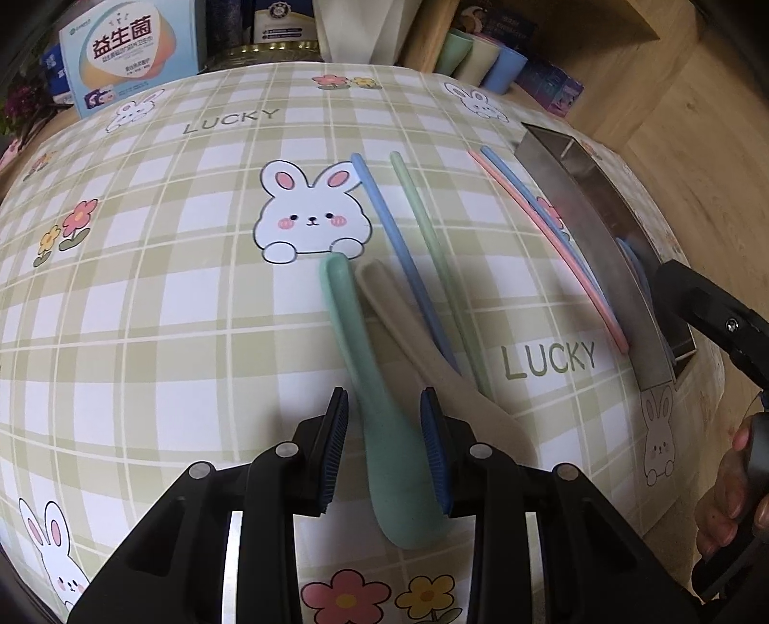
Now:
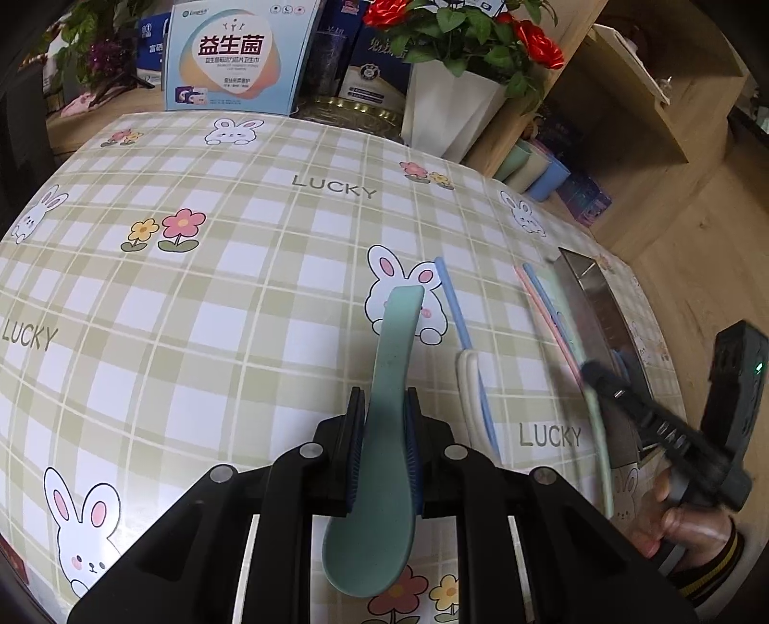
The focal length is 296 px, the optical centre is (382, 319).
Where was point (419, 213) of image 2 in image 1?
[333, 117]
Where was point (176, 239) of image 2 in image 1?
[72, 234]
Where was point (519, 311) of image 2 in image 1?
[481, 199]
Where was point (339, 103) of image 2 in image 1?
[254, 49]
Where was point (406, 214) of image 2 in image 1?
[315, 122]
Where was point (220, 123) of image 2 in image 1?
[122, 109]
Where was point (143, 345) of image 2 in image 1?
[50, 352]
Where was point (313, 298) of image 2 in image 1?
[193, 242]
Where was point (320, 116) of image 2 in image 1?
[231, 66]
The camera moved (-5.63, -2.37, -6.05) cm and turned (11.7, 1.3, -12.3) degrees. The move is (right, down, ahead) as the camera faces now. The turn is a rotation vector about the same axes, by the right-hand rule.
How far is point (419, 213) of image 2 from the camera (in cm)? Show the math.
Match in image 1: (333, 117)
Lens distortion: too large to triangulate
Depth ~ 31.6 cm
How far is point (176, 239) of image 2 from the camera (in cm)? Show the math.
Match in image 1: (72, 234)
Lens distortion: too large to triangulate
Depth ~ 19.6 cm
